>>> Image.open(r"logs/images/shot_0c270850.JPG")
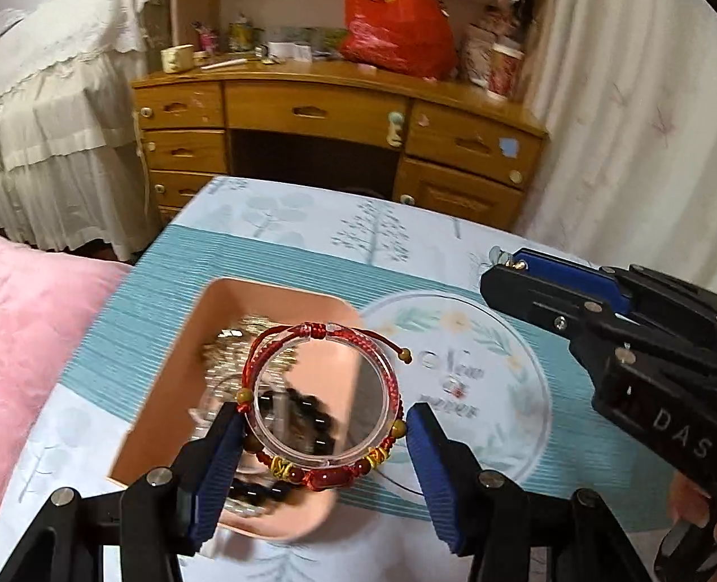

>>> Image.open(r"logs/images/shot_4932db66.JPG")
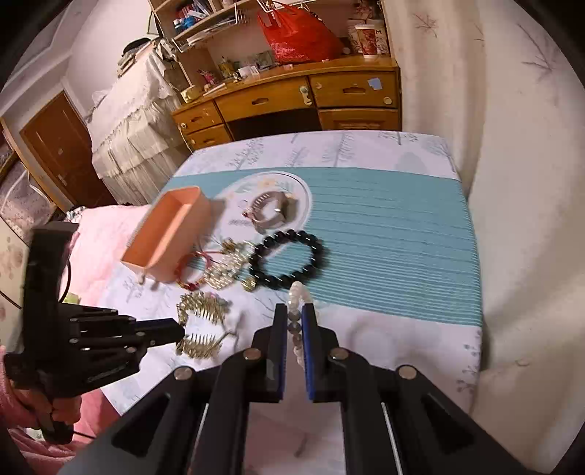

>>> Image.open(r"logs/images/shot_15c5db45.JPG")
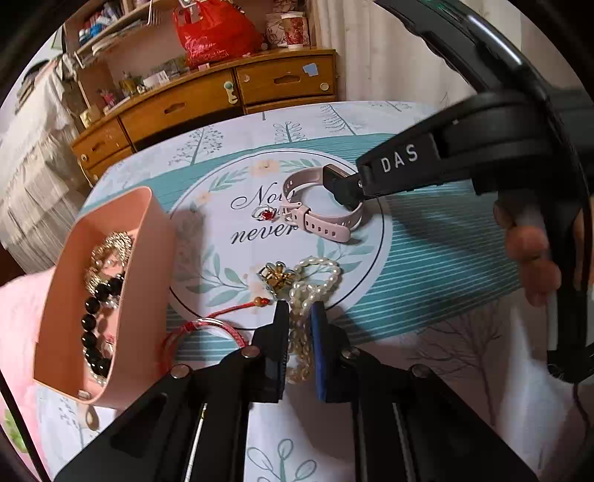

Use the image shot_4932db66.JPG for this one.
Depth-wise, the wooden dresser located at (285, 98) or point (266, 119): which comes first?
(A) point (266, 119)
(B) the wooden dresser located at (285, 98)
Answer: (B) the wooden dresser located at (285, 98)
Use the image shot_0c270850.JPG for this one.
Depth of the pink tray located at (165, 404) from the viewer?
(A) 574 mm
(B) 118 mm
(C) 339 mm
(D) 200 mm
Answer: (D) 200 mm
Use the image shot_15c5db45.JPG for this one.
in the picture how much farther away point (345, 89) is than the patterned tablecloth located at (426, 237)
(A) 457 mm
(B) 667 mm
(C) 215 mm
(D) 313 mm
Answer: (A) 457 mm
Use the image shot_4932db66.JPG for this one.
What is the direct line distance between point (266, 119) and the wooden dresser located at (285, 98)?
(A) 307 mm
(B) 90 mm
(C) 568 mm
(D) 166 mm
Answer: (D) 166 mm
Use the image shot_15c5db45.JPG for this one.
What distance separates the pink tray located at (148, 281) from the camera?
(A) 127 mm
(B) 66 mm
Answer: (A) 127 mm
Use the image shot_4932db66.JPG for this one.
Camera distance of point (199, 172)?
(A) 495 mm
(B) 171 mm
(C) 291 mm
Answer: (A) 495 mm
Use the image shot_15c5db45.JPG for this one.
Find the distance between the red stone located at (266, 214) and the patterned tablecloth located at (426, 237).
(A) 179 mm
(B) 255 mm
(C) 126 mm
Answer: (C) 126 mm
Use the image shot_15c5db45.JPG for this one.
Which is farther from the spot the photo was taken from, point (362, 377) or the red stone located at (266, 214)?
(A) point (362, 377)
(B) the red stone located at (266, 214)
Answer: (B) the red stone located at (266, 214)
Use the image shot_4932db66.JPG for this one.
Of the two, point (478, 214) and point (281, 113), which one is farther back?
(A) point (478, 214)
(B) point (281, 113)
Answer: (B) point (281, 113)
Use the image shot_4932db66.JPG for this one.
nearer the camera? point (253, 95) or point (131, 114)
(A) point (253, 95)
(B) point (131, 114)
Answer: (A) point (253, 95)
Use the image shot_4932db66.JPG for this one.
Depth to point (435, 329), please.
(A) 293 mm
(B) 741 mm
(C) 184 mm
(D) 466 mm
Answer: (C) 184 mm
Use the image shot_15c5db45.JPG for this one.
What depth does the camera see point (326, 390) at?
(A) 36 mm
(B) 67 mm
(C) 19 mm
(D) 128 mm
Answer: (B) 67 mm
